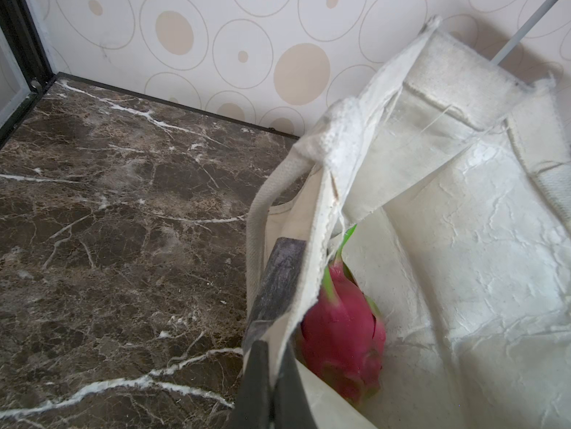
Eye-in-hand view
<question>Between pixel x=117, y=418 and pixel x=0, y=180, what's closest to the camera?
A: pixel x=117, y=418
B: pixel x=0, y=180</question>
<answer>A</answer>
<question>What's the depth of pixel x=149, y=311 in this frame?
A: 25.5 centimetres
B: 11.8 centimetres</question>
<answer>A</answer>
<question>Measure how far pixel x=0, y=180 and pixel x=94, y=254 are from each other.
A: 30.9 centimetres
B: 66.8 centimetres
C: 14.2 centimetres
D: 144.7 centimetres</question>
<answer>C</answer>
<question>Tell me how far into the scene pixel x=72, y=378 sits, measured from the camera.
A: 20.6 centimetres
B: 84.9 centimetres
C: 41.8 centimetres
D: 172.4 centimetres</question>
<answer>A</answer>
<question>Say the depth of pixel x=94, y=254.
A: 26.2 centimetres
B: 95.0 centimetres
C: 40.2 centimetres
D: 61.8 centimetres</question>
<answer>A</answer>
<question>depth of pixel x=125, y=260
A: 45.1 centimetres
B: 27.1 centimetres</question>
<answer>B</answer>
<question>What is the distance between the camera and pixel x=125, y=180?
A: 32.2 centimetres
B: 61.7 centimetres
C: 16.8 centimetres</question>
<answer>A</answer>
